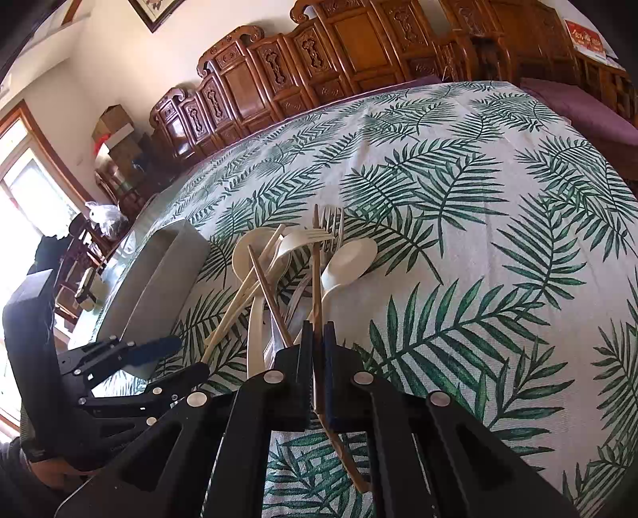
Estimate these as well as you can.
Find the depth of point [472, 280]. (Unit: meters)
0.137
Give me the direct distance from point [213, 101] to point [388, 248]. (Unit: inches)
63.6
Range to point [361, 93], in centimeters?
90.4
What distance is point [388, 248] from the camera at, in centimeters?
18.4
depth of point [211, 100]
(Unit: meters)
1.181
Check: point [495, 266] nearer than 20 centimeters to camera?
yes
